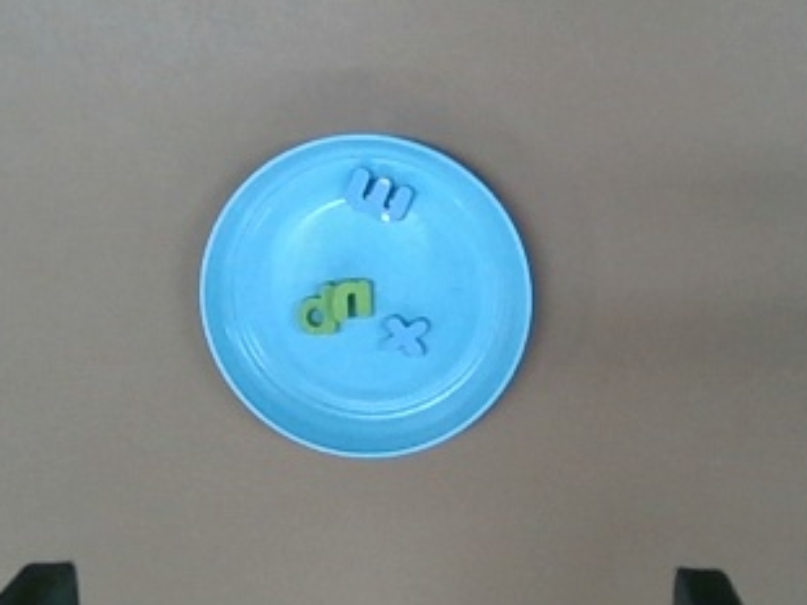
narrower than 30 cm, the blue plate seen at (364, 271)?
Answer: yes
I'd like the distance from the camera to the blue plate seen at (364, 271). Answer in a sentence.
Answer: The blue plate seen at (364, 271) has a depth from the camera of 62.2 cm.
